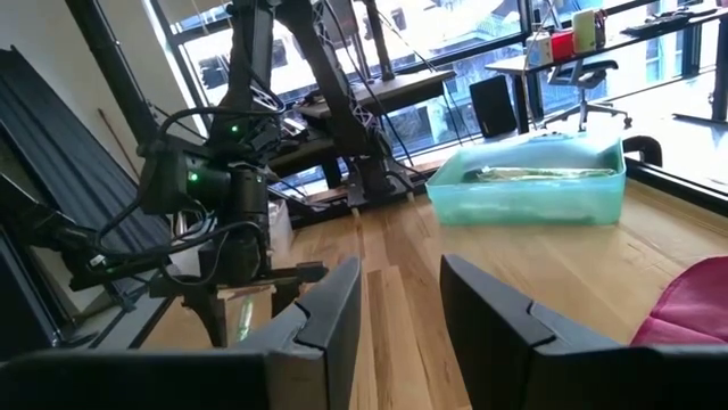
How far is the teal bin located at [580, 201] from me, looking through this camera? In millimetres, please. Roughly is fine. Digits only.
451
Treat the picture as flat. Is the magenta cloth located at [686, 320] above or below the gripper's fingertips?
Below
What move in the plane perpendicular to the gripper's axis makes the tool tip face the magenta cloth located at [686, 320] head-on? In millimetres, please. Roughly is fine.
246 to the right and 137 down
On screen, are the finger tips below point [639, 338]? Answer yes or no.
No
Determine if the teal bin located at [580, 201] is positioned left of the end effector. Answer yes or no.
No
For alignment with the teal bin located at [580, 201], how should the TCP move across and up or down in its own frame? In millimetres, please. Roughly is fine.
245 to the right and 98 down
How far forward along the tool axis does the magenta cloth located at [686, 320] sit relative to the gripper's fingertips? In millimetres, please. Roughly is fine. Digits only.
151
